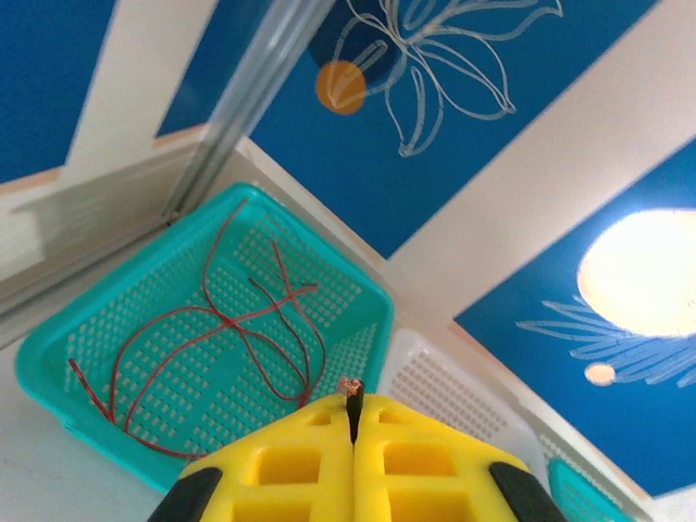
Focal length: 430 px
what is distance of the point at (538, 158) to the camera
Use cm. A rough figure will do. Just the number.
47
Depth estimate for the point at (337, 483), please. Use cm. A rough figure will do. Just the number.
6
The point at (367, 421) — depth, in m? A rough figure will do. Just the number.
0.08
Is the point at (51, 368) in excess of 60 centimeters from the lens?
no
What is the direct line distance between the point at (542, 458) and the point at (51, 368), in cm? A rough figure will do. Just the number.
56
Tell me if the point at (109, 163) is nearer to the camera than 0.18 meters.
no
